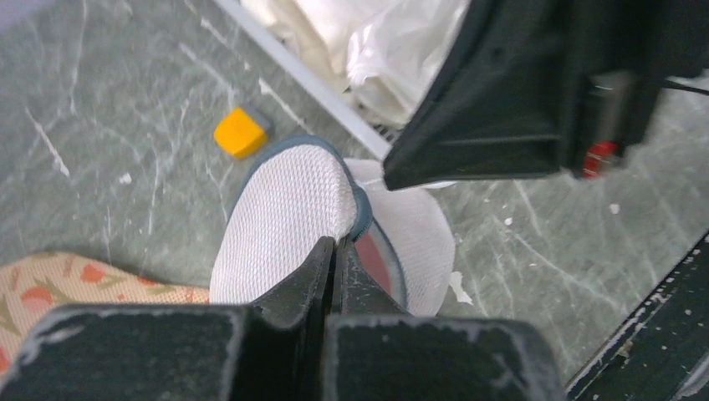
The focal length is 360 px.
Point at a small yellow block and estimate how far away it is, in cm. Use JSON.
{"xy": [240, 133], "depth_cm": 36.8}
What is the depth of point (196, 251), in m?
0.358
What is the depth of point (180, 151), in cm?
38.7
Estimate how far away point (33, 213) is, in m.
0.374
